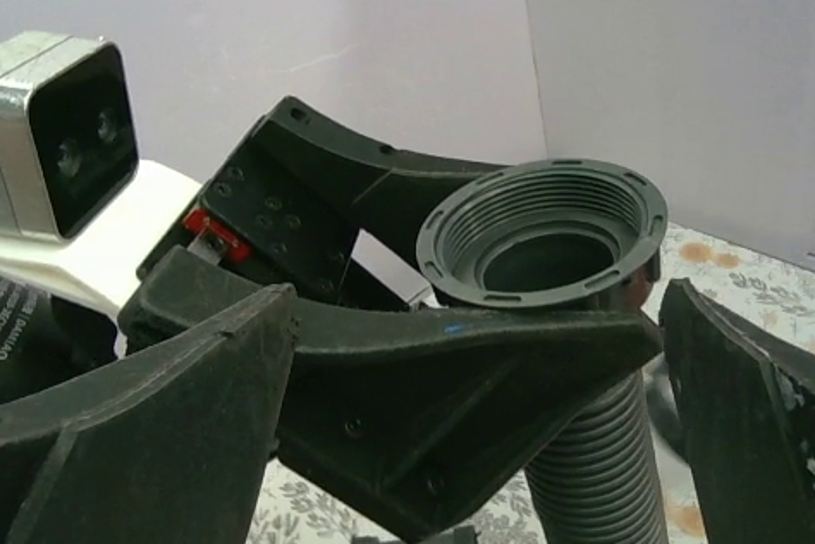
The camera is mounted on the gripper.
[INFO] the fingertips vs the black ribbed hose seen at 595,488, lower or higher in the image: higher
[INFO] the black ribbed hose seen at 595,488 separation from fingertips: 9cm
